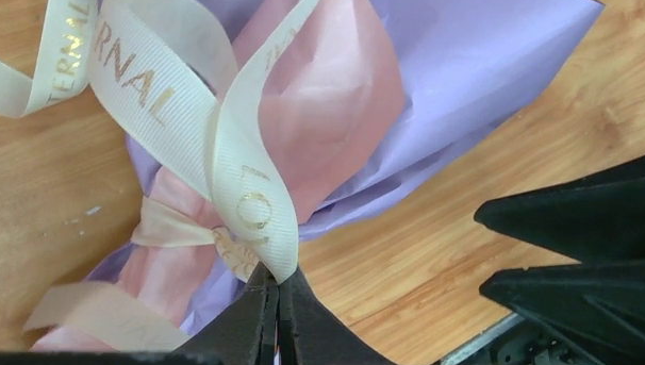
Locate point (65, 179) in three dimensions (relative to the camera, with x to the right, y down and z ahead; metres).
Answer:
(-0.136, -0.002, 0.231)

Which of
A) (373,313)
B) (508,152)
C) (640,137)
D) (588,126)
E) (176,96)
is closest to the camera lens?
(176,96)

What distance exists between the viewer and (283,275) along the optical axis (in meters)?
0.12

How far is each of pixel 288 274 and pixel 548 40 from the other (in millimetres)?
158

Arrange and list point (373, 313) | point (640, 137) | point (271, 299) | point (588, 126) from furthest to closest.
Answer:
point (640, 137)
point (588, 126)
point (373, 313)
point (271, 299)

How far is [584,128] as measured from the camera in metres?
0.42

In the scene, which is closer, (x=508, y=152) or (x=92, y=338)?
(x=92, y=338)

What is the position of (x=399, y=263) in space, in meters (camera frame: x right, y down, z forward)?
(0.055, 0.059, 0.339)

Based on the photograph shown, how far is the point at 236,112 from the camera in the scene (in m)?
0.13

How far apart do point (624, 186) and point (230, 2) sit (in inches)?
8.27

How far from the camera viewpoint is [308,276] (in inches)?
11.97

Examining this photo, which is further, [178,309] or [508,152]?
[508,152]

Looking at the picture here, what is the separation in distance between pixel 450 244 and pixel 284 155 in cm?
21.6

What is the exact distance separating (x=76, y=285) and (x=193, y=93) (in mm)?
157

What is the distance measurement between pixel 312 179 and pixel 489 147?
0.739 feet

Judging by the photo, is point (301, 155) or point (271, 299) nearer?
point (271, 299)

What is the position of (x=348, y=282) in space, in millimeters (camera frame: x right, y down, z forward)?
(17, 70, 320)

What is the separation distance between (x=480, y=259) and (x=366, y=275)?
10.8 cm

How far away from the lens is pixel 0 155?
0.709 ft

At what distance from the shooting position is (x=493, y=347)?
390mm

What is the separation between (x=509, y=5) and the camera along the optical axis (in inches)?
8.01

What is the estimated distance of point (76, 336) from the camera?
21.7cm

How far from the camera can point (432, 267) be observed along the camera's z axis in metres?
0.35
